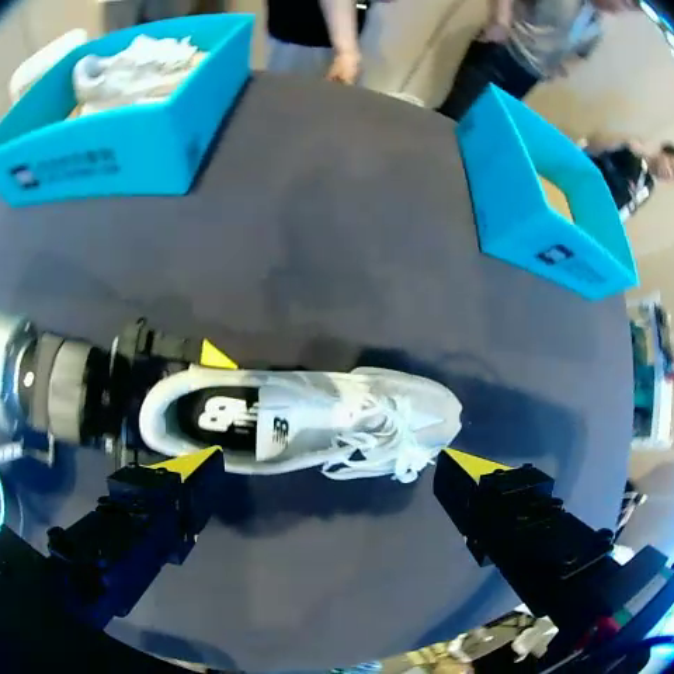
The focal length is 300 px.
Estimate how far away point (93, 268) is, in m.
0.26
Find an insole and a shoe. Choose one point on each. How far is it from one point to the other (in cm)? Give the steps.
Insole: pixel (216, 414), depth: about 23.1 cm
Shoe: pixel (369, 421), depth: about 22.3 cm
Difference across the image: about 12.6 cm
Depth difference = 23.1 - 22.3 = 0.8 cm
Total distance = sqrt(difference across the image^2 + depth difference^2) = sqrt(12.6^2 + 0.8^2) = 12.6 cm
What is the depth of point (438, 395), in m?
0.27
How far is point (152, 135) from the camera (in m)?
0.19
